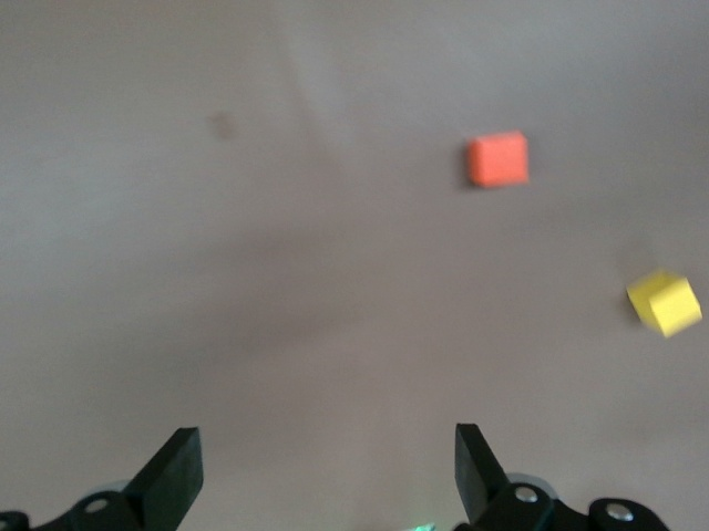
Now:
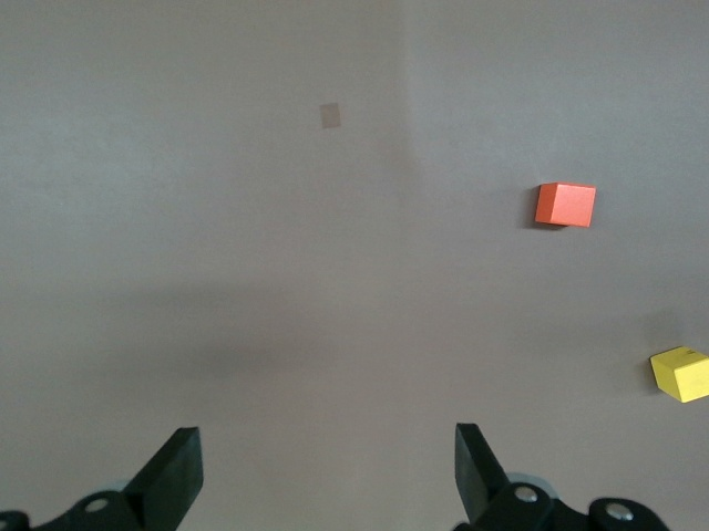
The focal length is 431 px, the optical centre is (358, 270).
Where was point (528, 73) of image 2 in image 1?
[425, 19]
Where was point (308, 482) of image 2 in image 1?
[312, 484]
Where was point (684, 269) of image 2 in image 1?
[645, 191]
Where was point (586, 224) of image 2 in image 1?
[524, 175]
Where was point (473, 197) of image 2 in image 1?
[399, 172]
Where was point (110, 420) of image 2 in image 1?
[111, 470]
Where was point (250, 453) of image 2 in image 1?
[250, 469]
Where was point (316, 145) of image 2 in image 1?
[218, 161]
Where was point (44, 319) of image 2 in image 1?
[15, 395]
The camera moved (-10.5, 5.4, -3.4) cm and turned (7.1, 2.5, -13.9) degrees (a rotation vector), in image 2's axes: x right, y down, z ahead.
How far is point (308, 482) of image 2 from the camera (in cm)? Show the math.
Same point in image 1: (312, 484)
Lens distortion: small
Without the rotation = (312, 484) rotated by (-7.1, -2.5, 13.9) degrees = (228, 535)
Parallax in x = 228 - 308 = -80 px
Pixels from centre = 228 - 358 = -130 px
Depth = (focal length · move right - pixels from centre · move ahead) / parallax = (431 · (-10.5) - (-130) · (-3.4)) / (-80) = (-4525.5 - 442) / (-80) = -4967.5 / (-80) = 62.1 cm
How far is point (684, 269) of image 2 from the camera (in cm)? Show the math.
Same point in image 1: (645, 191)
Lens distortion: small
Without the rotation = (645, 191) rotated by (-7.1, -2.5, 13.9) degrees = (621, 312)
Parallax in x = 621 - 684 = -63 px
Pixels from centre = 621 - 358 = 263 px
Depth = (focal length · move right - pixels from centre · move ahead) / parallax = (431 · (-10.5) - 263 · (-3.4)) / (-63) = (-4525.5 - (-894.2)) / (-63) = -3631.3 / (-63) = 57.6 cm
